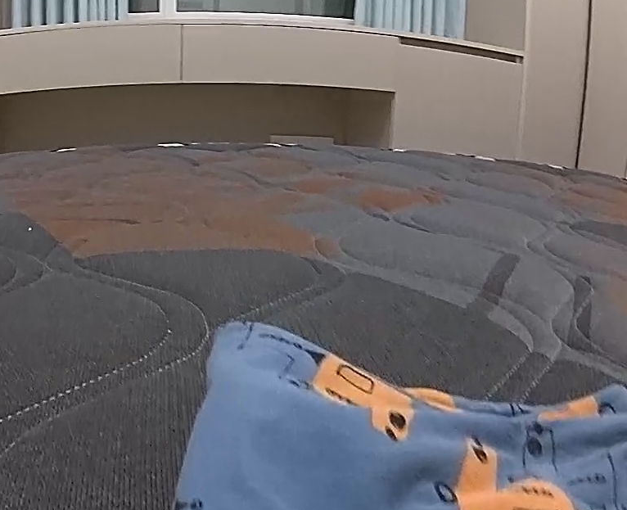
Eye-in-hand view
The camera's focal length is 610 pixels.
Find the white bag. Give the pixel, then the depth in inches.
The camera can't see the white bag from here.
